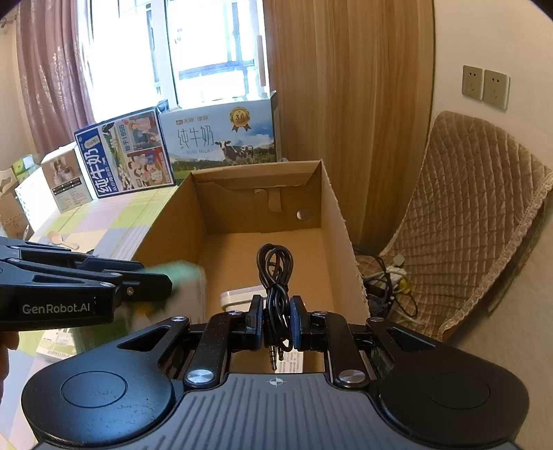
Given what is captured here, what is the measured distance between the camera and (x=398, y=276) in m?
0.69

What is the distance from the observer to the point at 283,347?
0.357 feet

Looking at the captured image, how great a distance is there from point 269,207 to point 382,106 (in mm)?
497

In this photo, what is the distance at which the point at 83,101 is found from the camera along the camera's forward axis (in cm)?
111.0

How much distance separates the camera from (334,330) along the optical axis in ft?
0.26

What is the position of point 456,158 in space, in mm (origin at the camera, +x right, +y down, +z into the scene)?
(439, -198, 495)

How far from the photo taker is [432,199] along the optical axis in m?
0.61

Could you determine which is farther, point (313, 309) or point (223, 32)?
point (223, 32)

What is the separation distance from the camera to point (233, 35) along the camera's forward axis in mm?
2210

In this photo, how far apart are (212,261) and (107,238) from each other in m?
0.28

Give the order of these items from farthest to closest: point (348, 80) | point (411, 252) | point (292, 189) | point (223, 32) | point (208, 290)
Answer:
point (223, 32) → point (411, 252) → point (348, 80) → point (292, 189) → point (208, 290)

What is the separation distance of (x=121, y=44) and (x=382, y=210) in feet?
7.14

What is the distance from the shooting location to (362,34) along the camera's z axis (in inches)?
19.32

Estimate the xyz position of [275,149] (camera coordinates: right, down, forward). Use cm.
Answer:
(0.0, -20.3, 55.5)

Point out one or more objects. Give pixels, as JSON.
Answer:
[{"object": "coiled cable", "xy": [275, 274]}]

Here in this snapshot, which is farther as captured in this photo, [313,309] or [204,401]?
[313,309]

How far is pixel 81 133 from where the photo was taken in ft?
1.66

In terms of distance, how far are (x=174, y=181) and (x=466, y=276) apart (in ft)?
2.44
